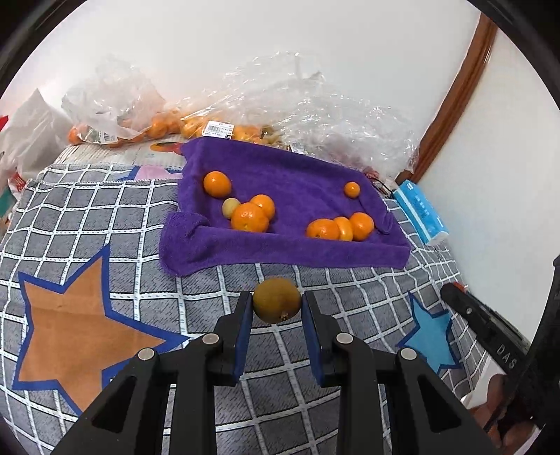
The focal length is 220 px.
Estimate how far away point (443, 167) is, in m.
0.518
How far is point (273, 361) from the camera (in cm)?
16.1
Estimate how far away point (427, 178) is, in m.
0.588
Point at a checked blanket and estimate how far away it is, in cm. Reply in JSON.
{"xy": [105, 217], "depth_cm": 18.7}
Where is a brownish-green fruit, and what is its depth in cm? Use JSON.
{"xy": [277, 300], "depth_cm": 11.0}
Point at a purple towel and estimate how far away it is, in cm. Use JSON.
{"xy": [280, 252], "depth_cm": 22.4}
